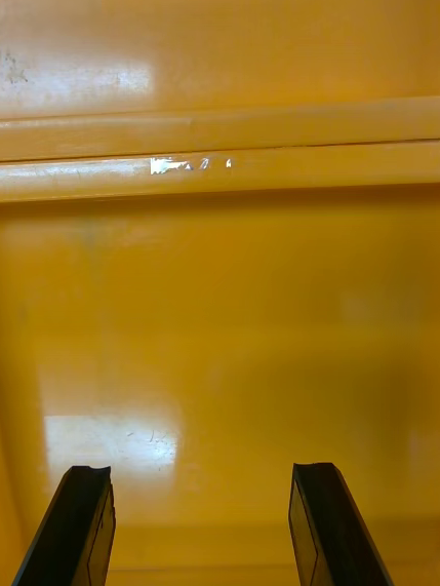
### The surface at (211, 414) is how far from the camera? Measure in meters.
Approximately 0.26 meters.

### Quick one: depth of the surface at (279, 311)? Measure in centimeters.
24 centimeters, roughly.

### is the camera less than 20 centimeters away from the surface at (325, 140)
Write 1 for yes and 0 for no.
1

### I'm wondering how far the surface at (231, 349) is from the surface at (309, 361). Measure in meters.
Around 0.05 meters, point to point.

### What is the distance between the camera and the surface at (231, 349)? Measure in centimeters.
The surface at (231, 349) sits about 24 centimeters away.

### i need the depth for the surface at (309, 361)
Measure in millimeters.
It's 247 millimeters away.

